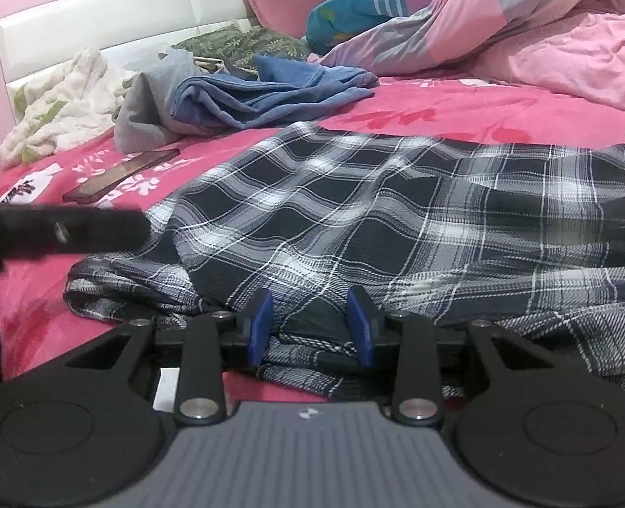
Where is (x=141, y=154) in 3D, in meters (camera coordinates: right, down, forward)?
(-0.253, -0.143, 0.497)

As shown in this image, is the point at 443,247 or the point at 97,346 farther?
the point at 443,247

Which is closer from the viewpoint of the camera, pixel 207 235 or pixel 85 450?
pixel 85 450

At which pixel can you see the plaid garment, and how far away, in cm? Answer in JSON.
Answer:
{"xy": [401, 215], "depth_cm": 20.5}

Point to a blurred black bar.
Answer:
(28, 230)

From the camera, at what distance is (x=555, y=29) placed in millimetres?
462

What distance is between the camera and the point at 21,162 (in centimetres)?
63.6

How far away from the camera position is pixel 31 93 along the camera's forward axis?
0.675 m

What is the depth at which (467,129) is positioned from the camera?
37.4 cm

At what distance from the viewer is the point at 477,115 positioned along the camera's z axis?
405 millimetres

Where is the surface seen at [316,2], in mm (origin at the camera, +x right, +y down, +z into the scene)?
(17, -981, 1223)

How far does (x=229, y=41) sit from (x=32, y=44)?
1.955 feet

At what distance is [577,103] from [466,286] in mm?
448

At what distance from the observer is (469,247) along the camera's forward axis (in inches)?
6.77

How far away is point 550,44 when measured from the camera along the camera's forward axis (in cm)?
46.4

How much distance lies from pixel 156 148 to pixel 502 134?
1.631ft

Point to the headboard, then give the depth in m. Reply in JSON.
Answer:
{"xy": [103, 6], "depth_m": 0.809}

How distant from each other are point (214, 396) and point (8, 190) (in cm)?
71.4

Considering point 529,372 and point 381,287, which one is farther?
point 381,287

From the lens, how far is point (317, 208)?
238mm
